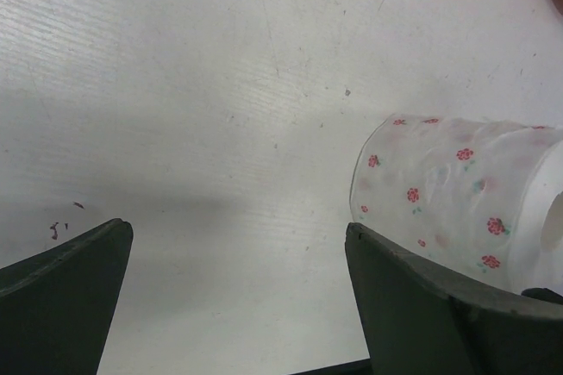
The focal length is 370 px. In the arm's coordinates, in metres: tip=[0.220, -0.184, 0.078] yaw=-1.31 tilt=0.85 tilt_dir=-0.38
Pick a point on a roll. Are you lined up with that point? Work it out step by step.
Roll: pixel (472, 190)
Spot straight below the gripper: (169, 191)
Gap right in the picture ≈ 0.148 m
Gap up in the picture ≈ 0.000 m
Picture right, in the arm's axes = (cos(yaw), sin(yaw)) = (cos(-1.31), sin(-1.31)) = (0.258, -0.966)
Picture up, in the arm's axes = (-sin(yaw), cos(yaw)) = (0.966, 0.258)
Move = gap right × picture right + gap up × picture up = 0.148 × (0.258, -0.966) + 0.000 × (0.966, 0.258) = (0.038, -0.143) m
Target = tip + move = (0.220, -0.184) + (0.038, -0.143) = (0.258, -0.327) m
Length of the move = √(0.038² + (-0.143)²) = 0.148 m
Lined up (within 0.02 m)? 0.148 ≥ 0.02, so no
